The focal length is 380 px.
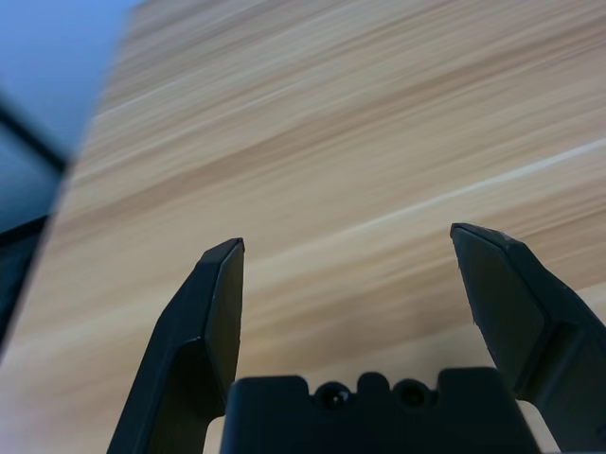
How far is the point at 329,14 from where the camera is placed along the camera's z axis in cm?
39.9

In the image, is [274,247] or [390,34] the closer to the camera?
[274,247]

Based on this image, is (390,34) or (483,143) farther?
(390,34)

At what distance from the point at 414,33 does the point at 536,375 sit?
32.9 cm

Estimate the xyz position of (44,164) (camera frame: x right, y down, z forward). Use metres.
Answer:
(-0.842, -0.208, 1.190)

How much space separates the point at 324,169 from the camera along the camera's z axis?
0.896ft

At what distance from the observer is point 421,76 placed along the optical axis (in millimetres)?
298

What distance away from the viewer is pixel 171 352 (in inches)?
2.92

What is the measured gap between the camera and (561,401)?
0.077 meters

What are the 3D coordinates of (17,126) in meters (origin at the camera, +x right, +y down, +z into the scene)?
(-0.837, -0.298, 1.075)

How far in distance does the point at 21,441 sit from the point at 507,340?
0.280 meters

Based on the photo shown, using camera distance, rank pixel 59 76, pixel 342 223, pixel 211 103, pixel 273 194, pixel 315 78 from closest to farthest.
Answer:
pixel 342 223 → pixel 273 194 → pixel 315 78 → pixel 211 103 → pixel 59 76

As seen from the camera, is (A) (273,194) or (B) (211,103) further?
(B) (211,103)

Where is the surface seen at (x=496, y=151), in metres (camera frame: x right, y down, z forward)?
(0.120, -0.049, 0.235)

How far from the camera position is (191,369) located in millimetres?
80

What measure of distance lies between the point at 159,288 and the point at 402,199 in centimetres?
17.4

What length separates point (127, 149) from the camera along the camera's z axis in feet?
1.227

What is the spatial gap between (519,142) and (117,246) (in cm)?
29.8

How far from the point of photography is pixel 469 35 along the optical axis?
30.8 centimetres

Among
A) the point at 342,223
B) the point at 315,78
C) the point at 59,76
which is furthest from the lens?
the point at 59,76

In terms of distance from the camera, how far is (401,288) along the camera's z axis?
20.3cm

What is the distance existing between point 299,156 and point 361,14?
195mm

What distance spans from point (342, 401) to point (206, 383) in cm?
3.6
